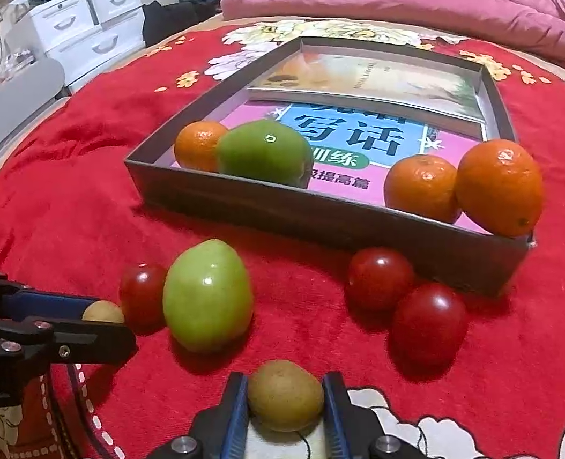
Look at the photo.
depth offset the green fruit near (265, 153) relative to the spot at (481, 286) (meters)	0.026
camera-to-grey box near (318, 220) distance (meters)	0.151
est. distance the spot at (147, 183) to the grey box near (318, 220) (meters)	0.109
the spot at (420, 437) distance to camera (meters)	0.093
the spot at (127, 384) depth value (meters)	0.126
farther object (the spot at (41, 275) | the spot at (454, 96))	spot at (454, 96)
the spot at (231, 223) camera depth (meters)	0.180
